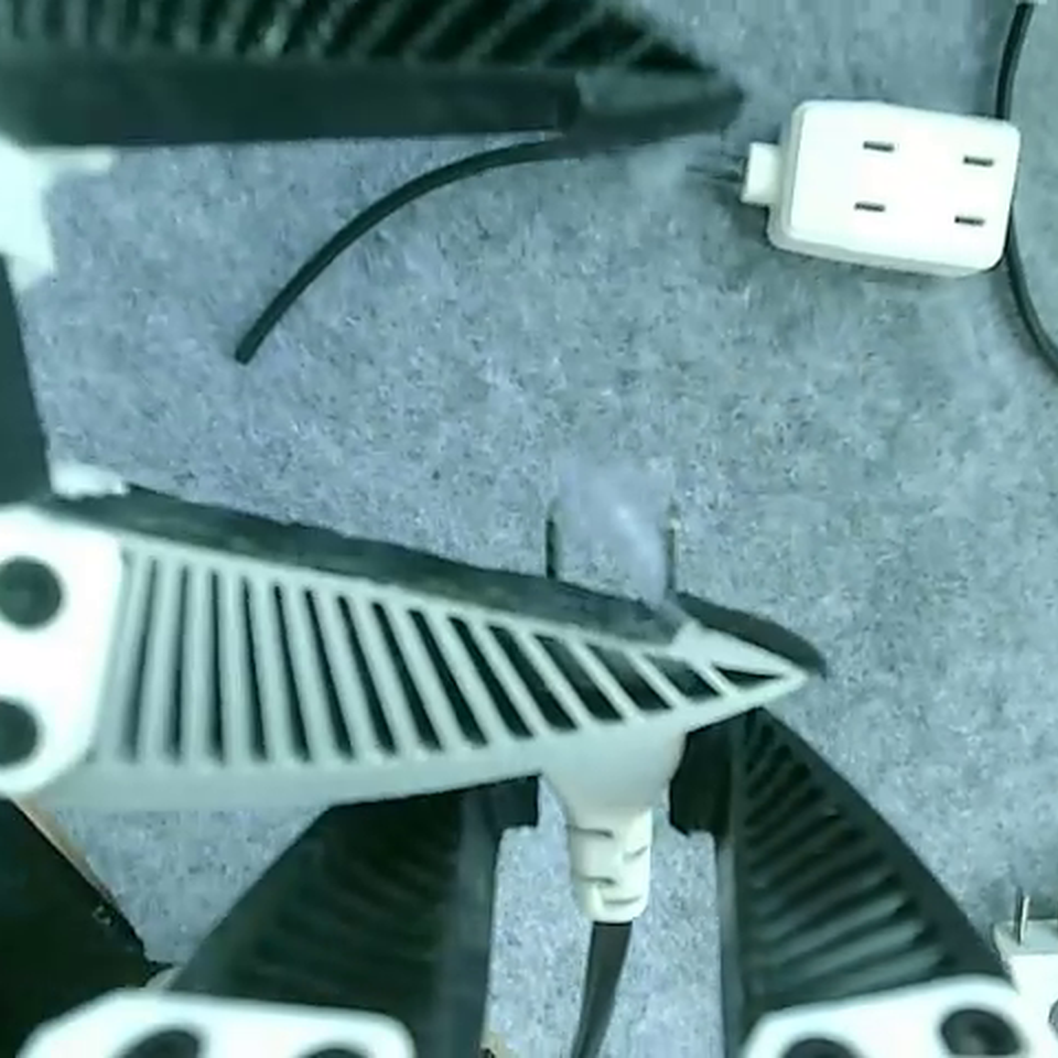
1. If something struck the white plug seen at column 878, row 186 on its right as seen in the photo, would the white plug seen at column 878, row 186 move toward the middle or the edge of the frame?
the middle
2. Mirror the photo across its vertical centre line. From the white plug seen at column 878, row 186, which way is the two-prong plug seen at column 1043, row 953 now, right or left?
left
3. Suppose I mirror this picture across its vertical axis. Would the two-prong plug seen at column 1043, row 953 then appear on the left or right?
left
